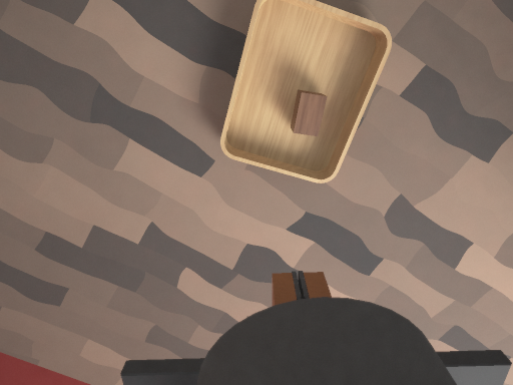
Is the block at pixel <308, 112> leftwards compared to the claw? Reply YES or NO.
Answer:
NO
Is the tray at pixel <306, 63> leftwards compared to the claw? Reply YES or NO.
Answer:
NO
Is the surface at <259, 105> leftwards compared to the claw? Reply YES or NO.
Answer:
YES
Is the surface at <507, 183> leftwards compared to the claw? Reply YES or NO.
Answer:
NO
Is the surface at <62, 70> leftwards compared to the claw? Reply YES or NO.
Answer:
YES
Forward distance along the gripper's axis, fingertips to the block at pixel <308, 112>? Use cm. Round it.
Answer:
12 centimetres
